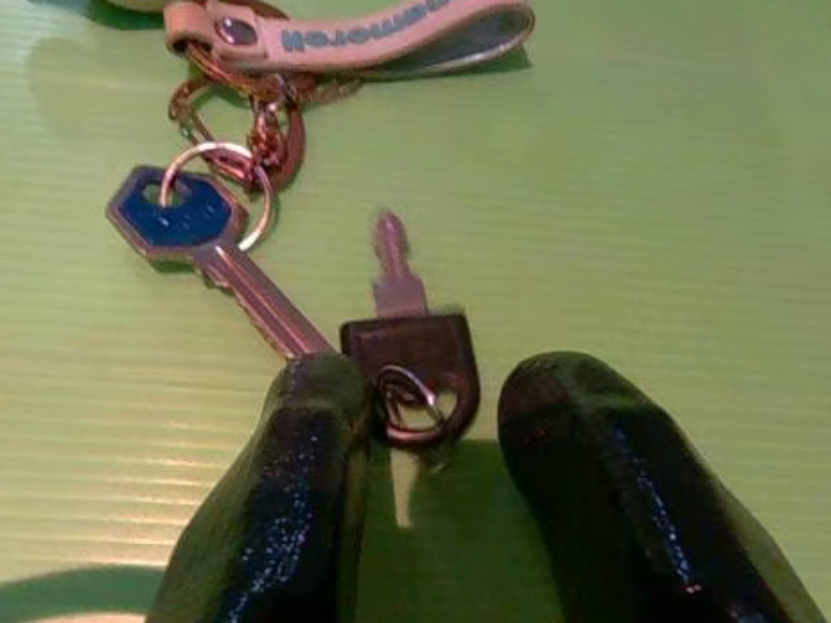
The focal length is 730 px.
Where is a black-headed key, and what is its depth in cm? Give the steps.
Pixel: (415, 354)
Edge pixels: (353, 358), (444, 312)
Size in pixels = sqrt((444 - 353)^2 + (358 - 312)^2) = 102 px
Real size: about 1.7 cm
Depth = focal length * real size / size in pixels = 730 * 1.7 / 102 = 12.2 cm
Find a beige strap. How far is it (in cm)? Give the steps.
Pixel: (471, 15)
Edge pixels: (210, 50), (528, 7)
Size in pixels = sqrt((528 - 210)^2 + (50 - 7)^2) = 321 px
Real size: about 6.2 cm
Depth = focal length * real size / size in pixels = 730 * 6.2 / 321 = 14.1 cm
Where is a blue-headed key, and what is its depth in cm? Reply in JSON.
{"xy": [196, 230], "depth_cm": 12.1}
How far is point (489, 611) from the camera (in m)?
0.099
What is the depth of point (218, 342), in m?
0.117
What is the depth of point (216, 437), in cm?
10.9
